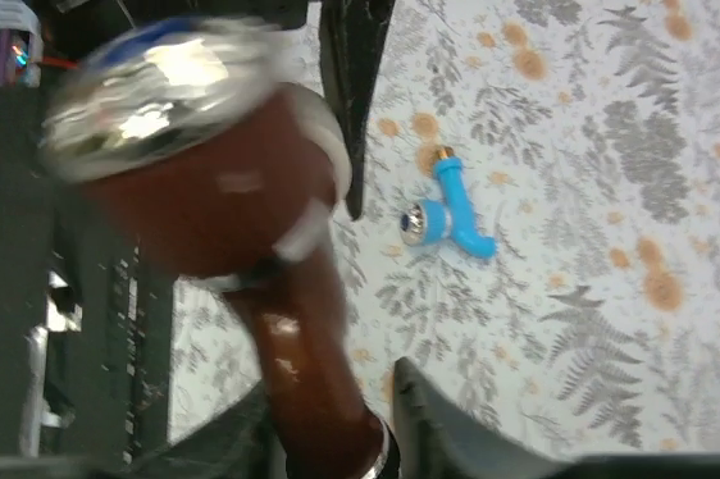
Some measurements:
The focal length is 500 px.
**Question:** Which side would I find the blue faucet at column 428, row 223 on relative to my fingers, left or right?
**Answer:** Right.

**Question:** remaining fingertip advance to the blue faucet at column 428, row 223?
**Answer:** Approx. 9.4 in.

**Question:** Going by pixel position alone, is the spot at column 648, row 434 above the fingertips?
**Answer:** No.

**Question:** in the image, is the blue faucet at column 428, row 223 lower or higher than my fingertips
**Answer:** Higher.

